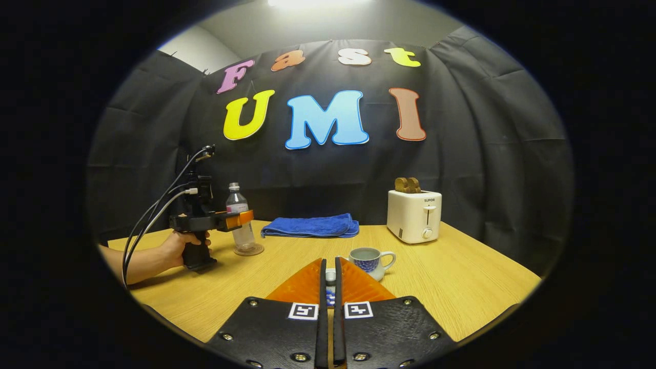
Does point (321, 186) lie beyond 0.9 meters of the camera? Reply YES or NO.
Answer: NO
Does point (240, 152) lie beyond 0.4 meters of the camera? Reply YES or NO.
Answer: YES
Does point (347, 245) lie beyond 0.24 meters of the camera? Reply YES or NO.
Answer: YES
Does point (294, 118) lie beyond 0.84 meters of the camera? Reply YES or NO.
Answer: NO
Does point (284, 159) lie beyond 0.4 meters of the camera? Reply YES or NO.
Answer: YES
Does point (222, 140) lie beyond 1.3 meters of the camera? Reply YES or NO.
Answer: NO
